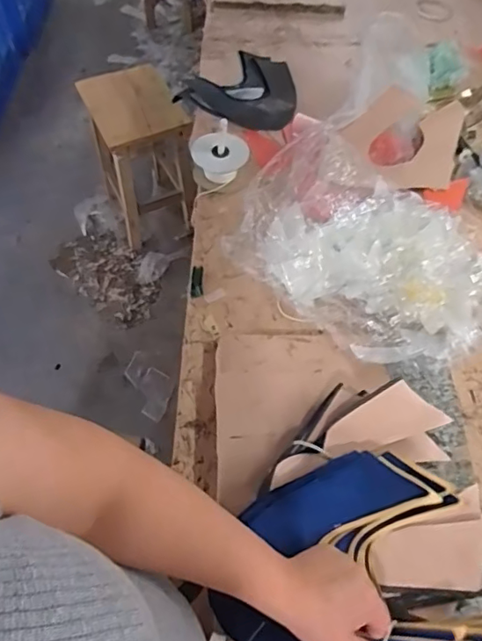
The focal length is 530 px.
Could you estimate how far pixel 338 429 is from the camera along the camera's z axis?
0.594 meters

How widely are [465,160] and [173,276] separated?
955mm

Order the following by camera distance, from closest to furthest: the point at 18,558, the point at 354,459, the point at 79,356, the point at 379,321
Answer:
the point at 18,558
the point at 354,459
the point at 379,321
the point at 79,356

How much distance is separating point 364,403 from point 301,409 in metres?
0.086

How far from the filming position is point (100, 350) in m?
1.556

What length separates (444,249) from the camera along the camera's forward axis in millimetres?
726

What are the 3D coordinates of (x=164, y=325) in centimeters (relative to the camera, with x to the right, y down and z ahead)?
(-22.3, 1.1, 156.0)

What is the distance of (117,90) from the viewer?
4.726 ft

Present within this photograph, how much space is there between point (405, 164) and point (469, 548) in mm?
598

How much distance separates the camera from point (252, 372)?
67.4cm

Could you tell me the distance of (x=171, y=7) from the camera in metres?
2.208

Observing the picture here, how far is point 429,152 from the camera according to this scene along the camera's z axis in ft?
2.873

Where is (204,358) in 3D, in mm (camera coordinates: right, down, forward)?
(-49, 50, 713)

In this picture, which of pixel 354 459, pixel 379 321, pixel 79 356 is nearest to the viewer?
pixel 354 459

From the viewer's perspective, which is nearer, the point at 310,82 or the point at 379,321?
the point at 379,321

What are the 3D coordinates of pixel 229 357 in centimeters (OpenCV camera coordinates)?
(-1.5, 4.7, 68.5)

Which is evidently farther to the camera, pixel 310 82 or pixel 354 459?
pixel 310 82

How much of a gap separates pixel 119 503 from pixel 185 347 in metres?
0.357

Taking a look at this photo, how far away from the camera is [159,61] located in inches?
84.70

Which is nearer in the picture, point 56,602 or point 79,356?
point 56,602

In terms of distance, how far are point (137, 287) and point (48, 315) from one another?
0.923 feet

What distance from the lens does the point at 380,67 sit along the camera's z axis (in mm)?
884

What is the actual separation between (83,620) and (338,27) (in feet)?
3.916
